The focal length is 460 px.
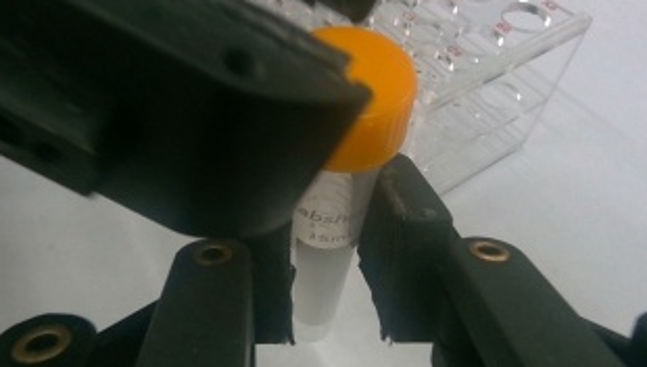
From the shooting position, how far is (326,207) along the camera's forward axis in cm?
7.8

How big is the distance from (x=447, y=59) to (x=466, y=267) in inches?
4.41

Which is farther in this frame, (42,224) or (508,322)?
(42,224)

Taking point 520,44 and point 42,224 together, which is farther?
point 42,224

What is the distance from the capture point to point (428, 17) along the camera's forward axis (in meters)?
0.18

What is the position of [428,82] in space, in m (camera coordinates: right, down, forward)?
(0.035, -0.034, 0.157)

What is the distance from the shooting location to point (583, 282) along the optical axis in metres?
0.19

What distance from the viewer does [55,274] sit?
0.19 metres

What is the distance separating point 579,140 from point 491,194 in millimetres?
59

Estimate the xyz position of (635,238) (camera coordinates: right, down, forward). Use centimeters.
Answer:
(13.3, 2.4, 20.2)

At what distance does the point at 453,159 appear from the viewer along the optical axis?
0.732 ft

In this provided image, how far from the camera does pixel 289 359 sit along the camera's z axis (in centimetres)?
17.0

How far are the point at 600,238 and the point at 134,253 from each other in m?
0.20

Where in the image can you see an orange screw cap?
(378, 109)

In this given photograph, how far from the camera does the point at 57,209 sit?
0.680ft

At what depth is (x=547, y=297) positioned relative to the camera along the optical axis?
0.06 m

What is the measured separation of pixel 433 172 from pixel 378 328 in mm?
79

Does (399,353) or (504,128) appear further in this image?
(504,128)
